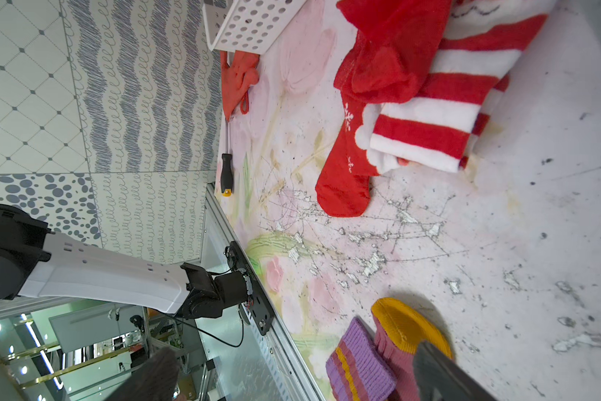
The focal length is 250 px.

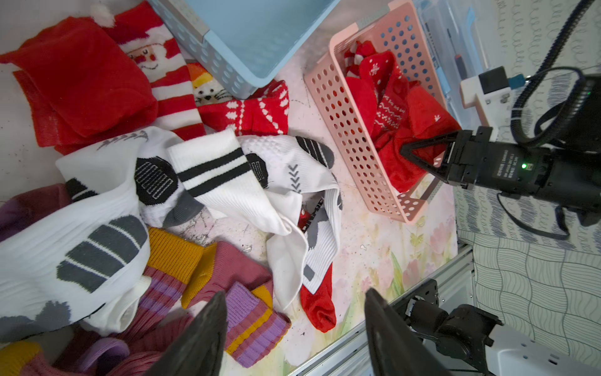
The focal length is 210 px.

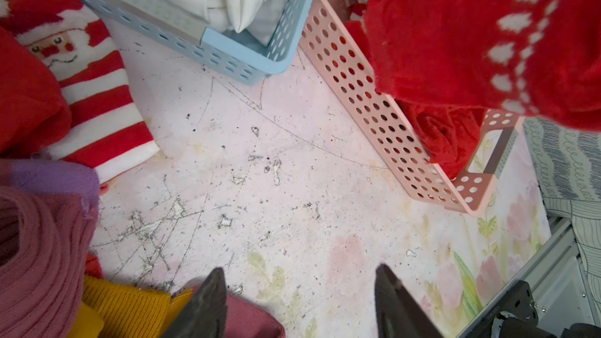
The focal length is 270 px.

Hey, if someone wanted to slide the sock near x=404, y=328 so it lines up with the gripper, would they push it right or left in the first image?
left
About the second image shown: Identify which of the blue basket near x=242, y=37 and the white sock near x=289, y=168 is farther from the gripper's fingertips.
blue basket
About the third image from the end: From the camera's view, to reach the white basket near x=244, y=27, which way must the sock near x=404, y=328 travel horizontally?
left
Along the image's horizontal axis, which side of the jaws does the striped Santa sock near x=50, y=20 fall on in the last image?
left
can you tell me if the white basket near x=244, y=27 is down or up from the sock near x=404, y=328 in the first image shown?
up
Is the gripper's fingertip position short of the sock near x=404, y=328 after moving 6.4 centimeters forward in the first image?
yes
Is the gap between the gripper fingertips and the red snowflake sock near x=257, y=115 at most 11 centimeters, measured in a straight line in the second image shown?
no
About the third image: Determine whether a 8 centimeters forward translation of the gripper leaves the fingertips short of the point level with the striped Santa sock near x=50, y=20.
yes
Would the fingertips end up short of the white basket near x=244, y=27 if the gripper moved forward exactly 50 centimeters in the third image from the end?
no
